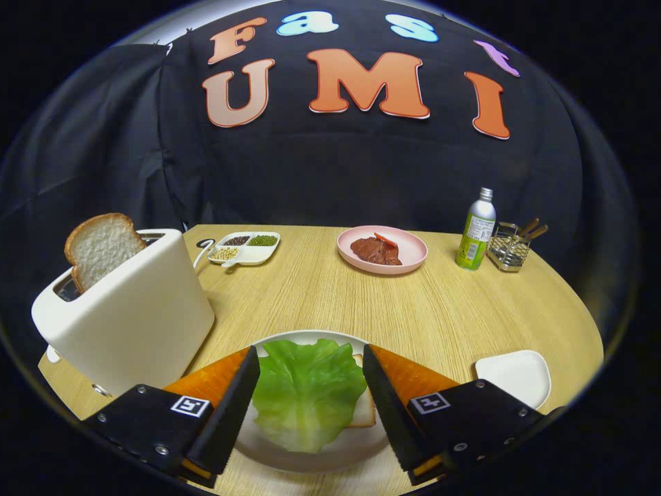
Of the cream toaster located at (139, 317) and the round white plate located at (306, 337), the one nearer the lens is the cream toaster.
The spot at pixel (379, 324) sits 31.4 cm from the camera.
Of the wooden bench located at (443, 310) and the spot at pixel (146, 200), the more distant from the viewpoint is the spot at pixel (146, 200).
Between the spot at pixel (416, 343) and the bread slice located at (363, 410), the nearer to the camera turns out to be the bread slice located at (363, 410).
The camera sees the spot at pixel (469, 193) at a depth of 64.4 cm.
